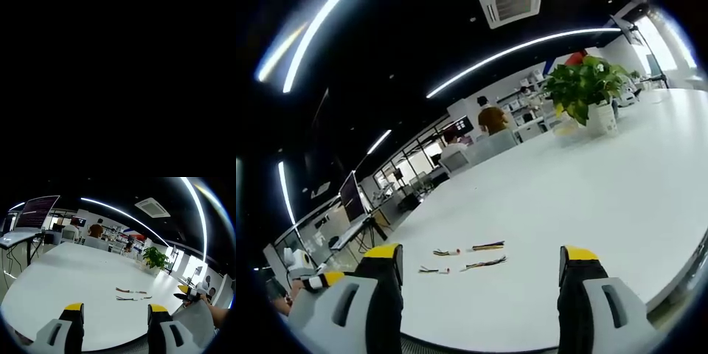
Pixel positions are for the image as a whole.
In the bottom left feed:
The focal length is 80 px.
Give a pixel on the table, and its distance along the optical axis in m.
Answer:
(66, 280), 0.263 m

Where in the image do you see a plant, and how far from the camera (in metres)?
(156,258), 0.807 metres

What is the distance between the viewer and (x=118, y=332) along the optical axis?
0.500 ft

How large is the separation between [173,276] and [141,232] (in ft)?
14.090

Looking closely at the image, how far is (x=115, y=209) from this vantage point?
3.410 meters

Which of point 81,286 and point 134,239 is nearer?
point 81,286

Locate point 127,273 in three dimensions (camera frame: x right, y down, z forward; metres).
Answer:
(0.075, 0.038, 0.594)

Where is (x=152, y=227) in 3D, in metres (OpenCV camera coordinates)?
(2.339, -2.729, 4.332)

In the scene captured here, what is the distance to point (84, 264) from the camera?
0.470 m

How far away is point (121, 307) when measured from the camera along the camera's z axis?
0.246m

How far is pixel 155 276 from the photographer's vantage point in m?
0.845

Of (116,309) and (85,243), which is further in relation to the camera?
(85,243)

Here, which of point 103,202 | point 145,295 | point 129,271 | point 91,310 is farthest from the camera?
point 103,202

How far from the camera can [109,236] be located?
4.330m

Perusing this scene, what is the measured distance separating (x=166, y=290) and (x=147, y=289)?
10.23 inches

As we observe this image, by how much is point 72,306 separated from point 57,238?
4900mm

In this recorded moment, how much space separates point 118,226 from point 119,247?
328.8cm

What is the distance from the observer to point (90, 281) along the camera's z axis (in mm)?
327

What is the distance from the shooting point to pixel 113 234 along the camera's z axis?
4.365 meters

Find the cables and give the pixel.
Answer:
[127,291]
